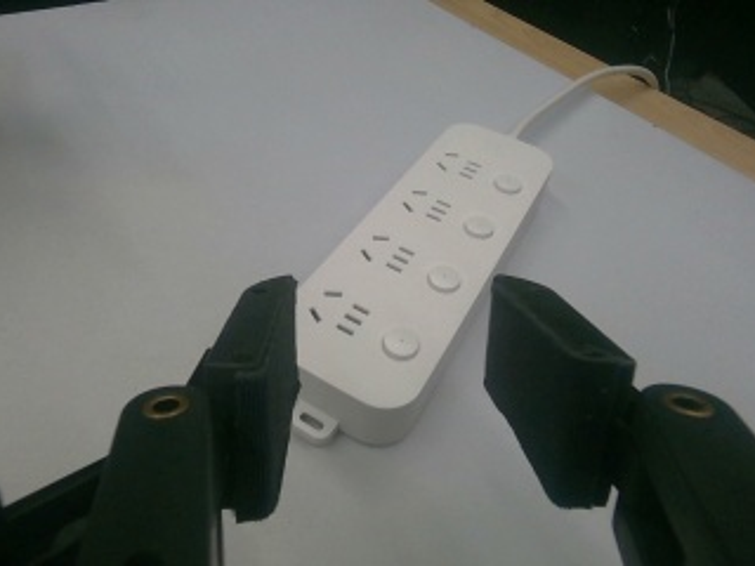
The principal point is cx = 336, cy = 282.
Input: Estimate the camera-relative 3D coordinates of the round button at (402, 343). Units: cm. Axes: x right, y down, z forward.
Output: 2.6, 2.4, 20.4
Input: Relative to the camera, what is the 3D location of the power strip? Give three values in cm along the axes x right, y down, z forward.
Output: 2.2, 0.7, 22.1
